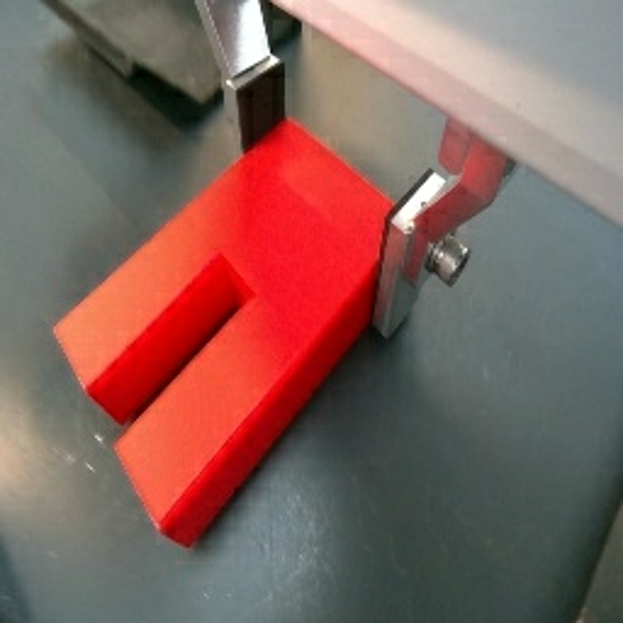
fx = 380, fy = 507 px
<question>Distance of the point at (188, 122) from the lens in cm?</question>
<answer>About 19.6 cm.</answer>
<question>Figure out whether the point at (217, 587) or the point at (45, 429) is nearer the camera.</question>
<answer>The point at (217, 587).</answer>
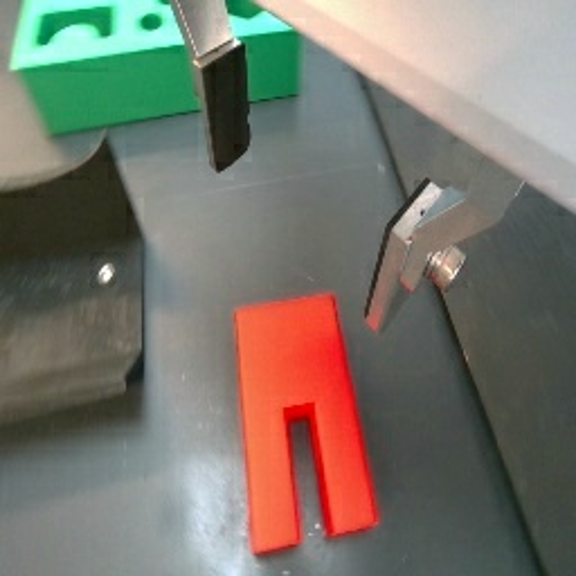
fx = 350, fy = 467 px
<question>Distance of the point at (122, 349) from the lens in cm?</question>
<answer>About 22.2 cm.</answer>
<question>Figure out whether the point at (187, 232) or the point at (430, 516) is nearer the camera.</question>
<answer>The point at (430, 516).</answer>
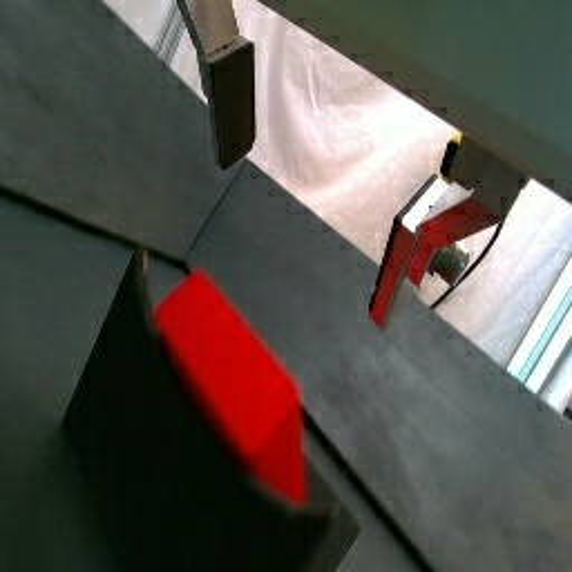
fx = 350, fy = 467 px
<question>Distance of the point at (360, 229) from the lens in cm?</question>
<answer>About 60.1 cm.</answer>
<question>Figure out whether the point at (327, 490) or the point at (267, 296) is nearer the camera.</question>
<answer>The point at (327, 490).</answer>
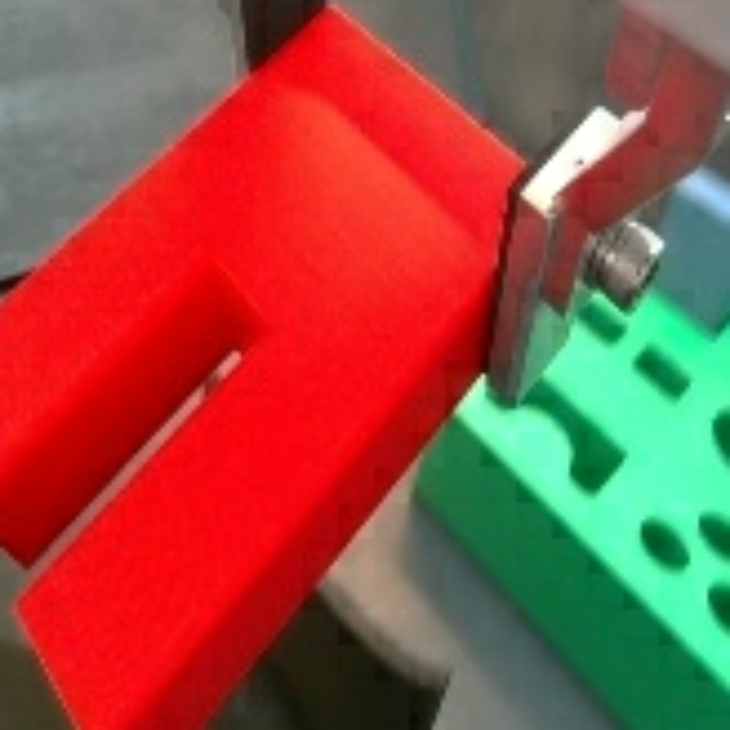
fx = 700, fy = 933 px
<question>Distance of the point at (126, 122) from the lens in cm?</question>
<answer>About 42.4 cm.</answer>
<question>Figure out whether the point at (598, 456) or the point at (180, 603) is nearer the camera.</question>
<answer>The point at (180, 603).</answer>
